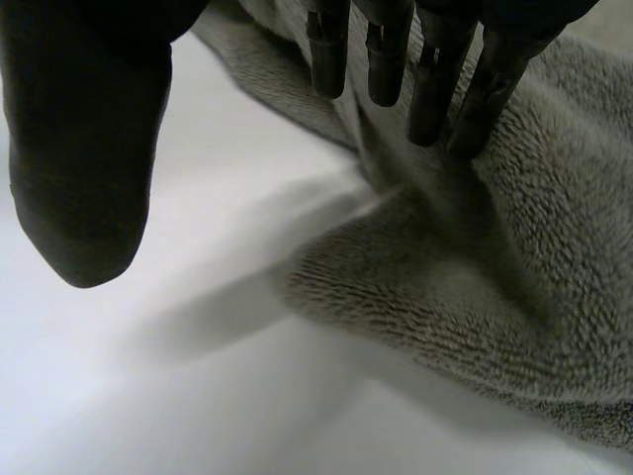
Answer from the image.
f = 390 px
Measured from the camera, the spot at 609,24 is 54.1 cm away.
